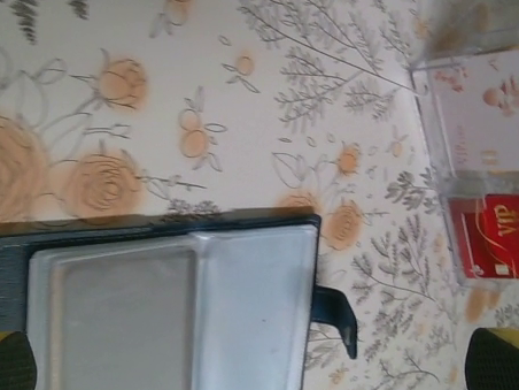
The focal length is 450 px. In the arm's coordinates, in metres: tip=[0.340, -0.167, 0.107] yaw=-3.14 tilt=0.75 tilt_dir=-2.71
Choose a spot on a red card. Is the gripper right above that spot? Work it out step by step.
Red card: at (497, 227)
Where the gripper would land: (95, 258)
Error right in the image ≈ 0.291 m
Error up in the image ≈ -0.035 m (measured parallel to the ground, though from here the point appears above the landing spot)
Image right, in the arm's axes = (cos(yaw), sin(yaw)) = (cos(-3.14), sin(-3.14)) = (-1.000, -0.002)
Image up, in the arm's axes = (-sin(yaw), cos(yaw)) = (0.002, -1.000)
Move = error right * image right + error up * image up = 0.291 * (-1.000, -0.002) + (-0.035) * (0.002, -1.000) = (-0.291, 0.034) m
New position = tip + move = (0.340, -0.167) + (-0.291, 0.034) = (0.049, -0.133) m
Length of the move = sqrt((-0.291)^2 + 0.034^2) = 0.293 m
Lined up (within 0.02 m)? 0.293 >= 0.02, so no
